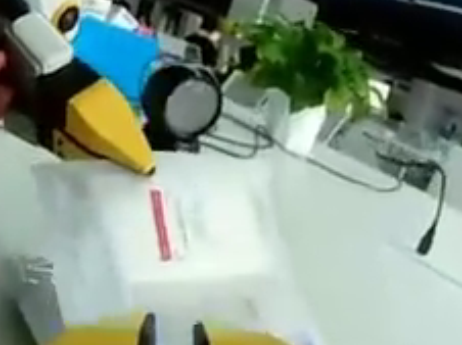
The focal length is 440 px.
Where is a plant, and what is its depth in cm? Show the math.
Position in the image: (311, 64)
Edge pixels: (301, 110), (306, 24)
Apparent size = sqrt((306 - 301)^2 + (110 - 24)^2) = 86 px
True size ≈ 20.0 cm
Distance = focal length * true size / apparent size = 440 * 20.0 / 86 = 102.3 cm
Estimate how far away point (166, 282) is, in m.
0.193
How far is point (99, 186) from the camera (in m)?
0.196
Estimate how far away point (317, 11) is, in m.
5.340
